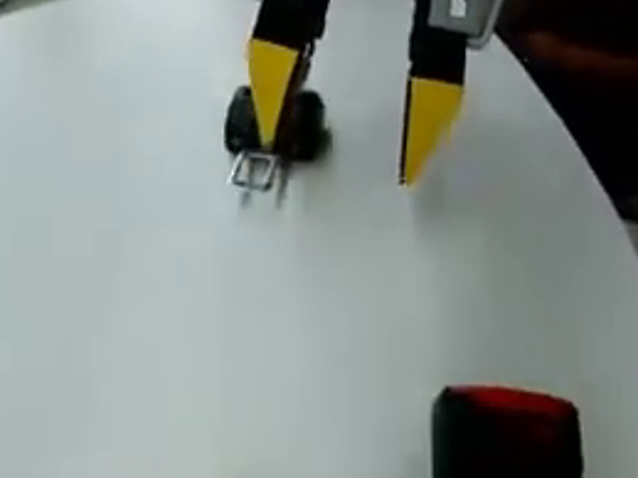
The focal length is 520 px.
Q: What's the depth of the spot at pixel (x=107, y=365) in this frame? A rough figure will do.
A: 19 centimeters, roughly.
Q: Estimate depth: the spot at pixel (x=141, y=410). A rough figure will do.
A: 17 centimeters.
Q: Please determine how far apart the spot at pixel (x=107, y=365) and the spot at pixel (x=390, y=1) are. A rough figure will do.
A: Approximately 46 centimeters.
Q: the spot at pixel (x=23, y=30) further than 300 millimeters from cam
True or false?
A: True
